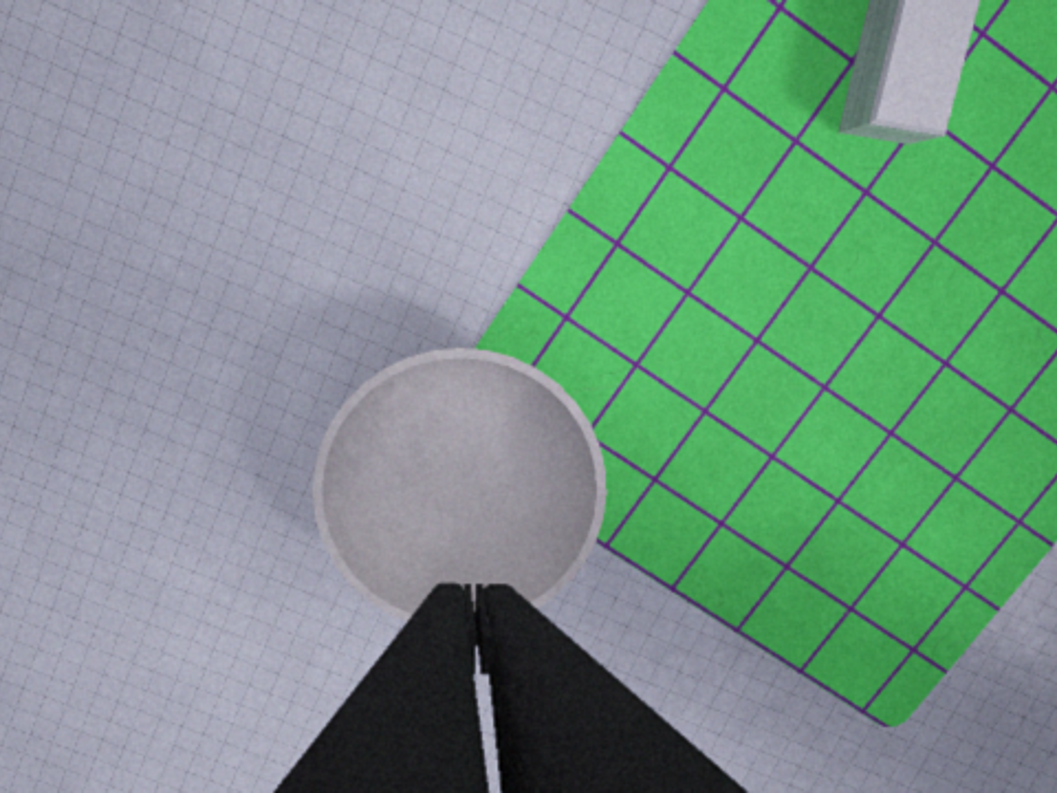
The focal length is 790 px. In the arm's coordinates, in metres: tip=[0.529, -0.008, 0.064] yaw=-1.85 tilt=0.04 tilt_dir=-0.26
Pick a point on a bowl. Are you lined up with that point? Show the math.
Bowl: at (459, 481)
Where the gripper would land: (453, 450)
Offset right in the picture ≈ 0.002 m
Offset up in the picture ≈ -0.011 m
Picture right, in the arm's axes = (cos(yaw), sin(yaw)) = (cos(-1.85), sin(-1.85)) = (-0.276, -0.961)
Picture up, in the arm's axes = (-sin(yaw), cos(yaw)) = (0.961, -0.276)
Move = offset right × picture right + offset up × picture up = 0.002 × (-0.276, -0.961) + (-0.011) × (0.961, -0.276) = (-0.011, 0.001) m
New position = tip + move = (0.529, -0.008) + (-0.011, 0.001) = (0.518, -0.007) m
Length of the move = √((-0.011)² + 0.001²) = 0.011 m
Lined up (within 0.02 m)? 0.011 < 0.02, so yes
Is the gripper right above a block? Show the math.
Block: at (908, 69)
Where the gripper would land: (453, 450)
Offset right in the picture ≈ 0.131 m
Offset up in the picture ≈ 0.124 m
Picture right, in the arm's axes = (cos(yaw), sin(yaw)) = (cos(-1.85), sin(-1.85)) = (-0.276, -0.961)
Picture up, in the arm's axes = (-sin(yaw), cos(yaw)) = (0.961, -0.276)
Move = offset right × picture right + offset up × picture up = 0.131 × (-0.276, -0.961) + 0.124 × (0.961, -0.276) = (0.083, -0.160) m
New position = tip + move = (0.529, -0.008) + (0.083, -0.160) = (0.612, -0.168) m
Length of the move = √(0.083² + (-0.160)²) = 0.180 m
Lined up (within 0.02 m)? 0.180 ≥ 0.02, so no
